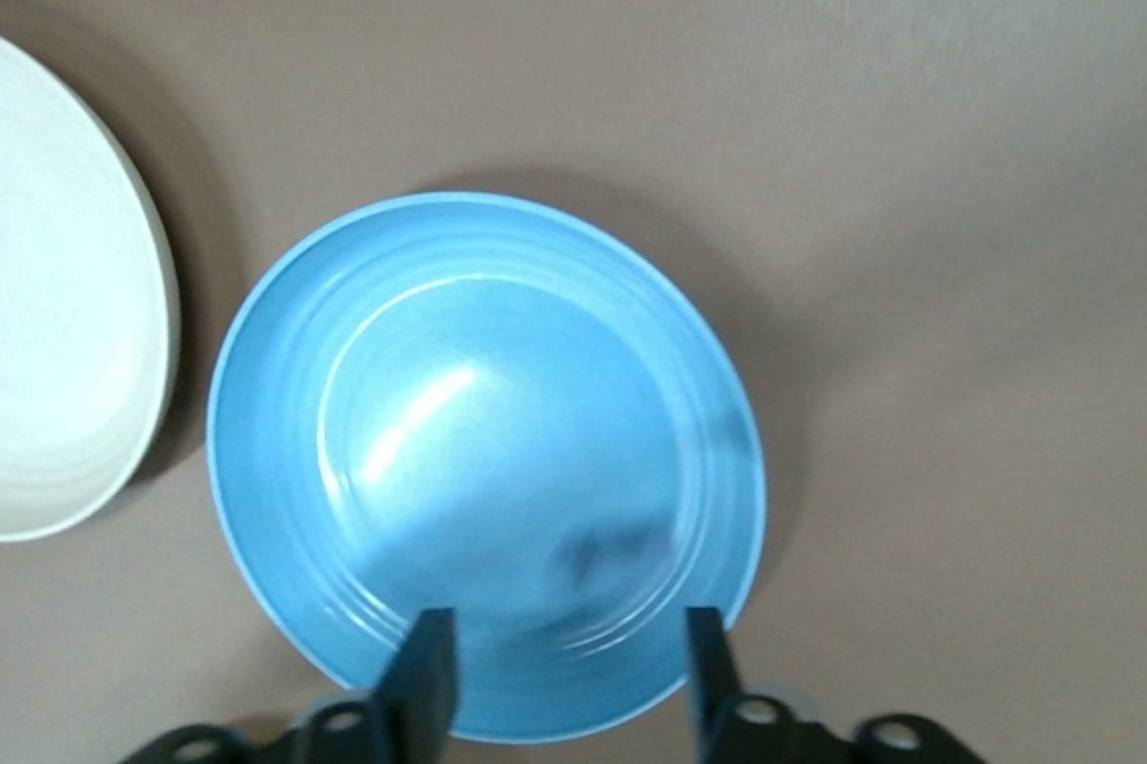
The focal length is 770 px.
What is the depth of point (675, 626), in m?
0.268
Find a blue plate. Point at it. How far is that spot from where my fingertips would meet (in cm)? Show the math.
Where the fingertips would meet: at (569, 640), depth ~ 16.4 cm
Blue plate: at (477, 412), depth ~ 27.6 cm
Forward = object depth - fingertip depth = 27.6 - 16.4 = 11.2 cm
Right of the fingertips ~ -4.0 cm
Down from the fingertips ~ -4.1 cm
Distance = sqrt(forward**2 + right**2 + down**2) = sqrt(11.2**2 + (-4.0)**2 + (-4.1)**2) = 12.6 cm
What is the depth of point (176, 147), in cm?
28.0
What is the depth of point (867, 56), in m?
0.233
